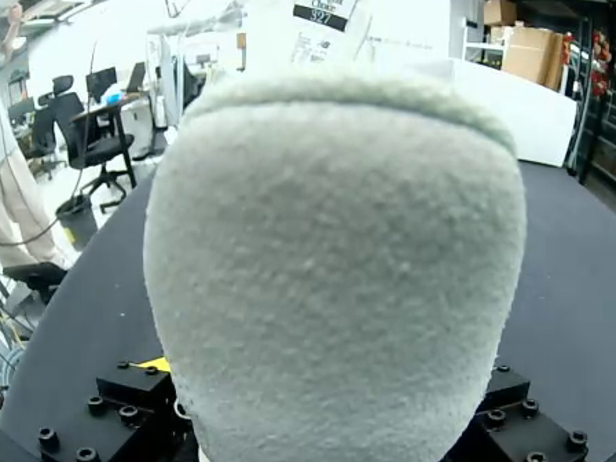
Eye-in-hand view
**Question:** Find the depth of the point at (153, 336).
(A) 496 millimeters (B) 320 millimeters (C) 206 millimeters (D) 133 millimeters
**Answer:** (D)

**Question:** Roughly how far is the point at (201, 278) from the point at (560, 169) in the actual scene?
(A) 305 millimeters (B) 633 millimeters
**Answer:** (B)

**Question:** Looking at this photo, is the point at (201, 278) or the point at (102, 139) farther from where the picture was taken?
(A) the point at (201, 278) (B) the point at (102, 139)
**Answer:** (B)

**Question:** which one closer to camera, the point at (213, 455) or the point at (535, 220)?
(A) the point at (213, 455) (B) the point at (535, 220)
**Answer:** (A)

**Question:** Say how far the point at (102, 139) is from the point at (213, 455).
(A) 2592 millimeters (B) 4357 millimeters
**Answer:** (A)

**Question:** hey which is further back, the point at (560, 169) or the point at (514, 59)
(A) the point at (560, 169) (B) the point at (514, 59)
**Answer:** (B)

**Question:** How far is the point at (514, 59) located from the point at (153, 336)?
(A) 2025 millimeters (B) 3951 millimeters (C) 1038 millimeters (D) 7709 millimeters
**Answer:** (B)

